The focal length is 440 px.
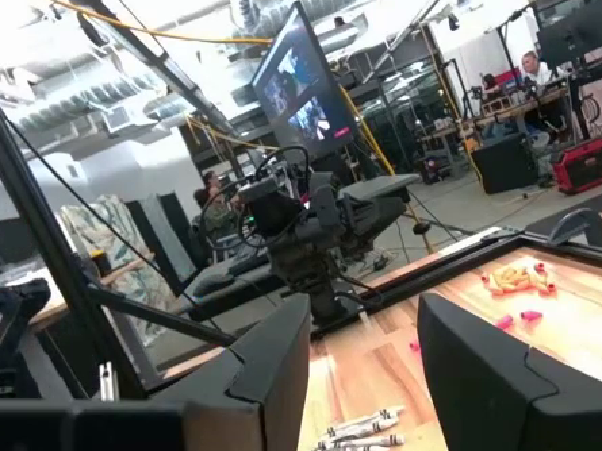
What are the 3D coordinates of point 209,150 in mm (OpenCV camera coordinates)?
(-1058, -869, 5192)

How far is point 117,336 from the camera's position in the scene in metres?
0.738

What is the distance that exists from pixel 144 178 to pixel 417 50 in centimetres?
360.6

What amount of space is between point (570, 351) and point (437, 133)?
516.4 cm

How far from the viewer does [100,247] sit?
4.007 m

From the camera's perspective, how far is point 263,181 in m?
0.617

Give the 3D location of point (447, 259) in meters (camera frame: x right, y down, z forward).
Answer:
(0.274, 0.065, 0.808)

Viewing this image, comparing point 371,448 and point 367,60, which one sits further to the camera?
point 367,60

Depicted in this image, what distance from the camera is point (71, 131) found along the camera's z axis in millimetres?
4812

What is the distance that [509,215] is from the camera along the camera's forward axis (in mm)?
3441

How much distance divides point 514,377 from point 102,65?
5178 millimetres

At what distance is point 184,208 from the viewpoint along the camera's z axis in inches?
202.11

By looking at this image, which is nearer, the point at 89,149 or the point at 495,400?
the point at 495,400

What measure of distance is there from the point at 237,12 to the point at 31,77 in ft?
6.849

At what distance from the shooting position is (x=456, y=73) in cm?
522.1

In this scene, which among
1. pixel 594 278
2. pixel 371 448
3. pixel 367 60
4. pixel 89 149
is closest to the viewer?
pixel 371 448

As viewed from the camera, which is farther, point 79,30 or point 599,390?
point 79,30

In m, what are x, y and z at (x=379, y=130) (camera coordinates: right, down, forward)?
(0.979, -1.180, 5.431)

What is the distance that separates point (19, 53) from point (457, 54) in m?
4.580

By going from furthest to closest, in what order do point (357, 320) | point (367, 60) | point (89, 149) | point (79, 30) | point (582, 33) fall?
1. point (367, 60)
2. point (89, 149)
3. point (79, 30)
4. point (582, 33)
5. point (357, 320)

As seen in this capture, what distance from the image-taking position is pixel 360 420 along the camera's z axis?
1.516ft

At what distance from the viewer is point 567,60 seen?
153.11 inches
